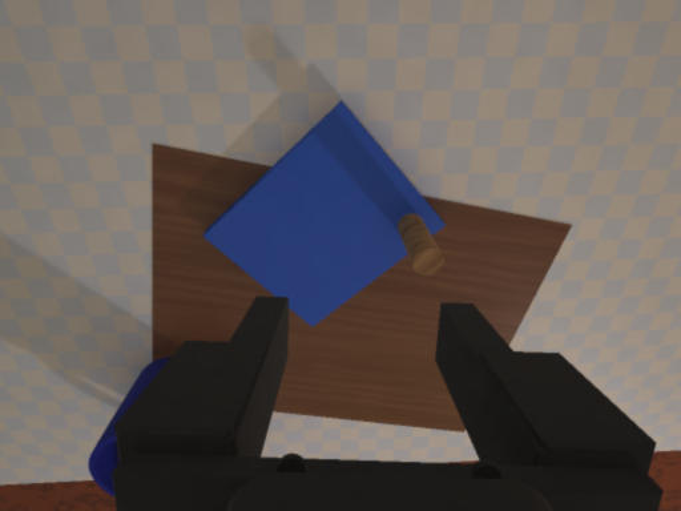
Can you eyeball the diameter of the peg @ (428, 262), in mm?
17
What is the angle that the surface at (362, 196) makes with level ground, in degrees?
0
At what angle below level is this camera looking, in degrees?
62
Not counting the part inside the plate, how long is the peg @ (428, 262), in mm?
48
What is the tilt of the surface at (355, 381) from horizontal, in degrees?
0
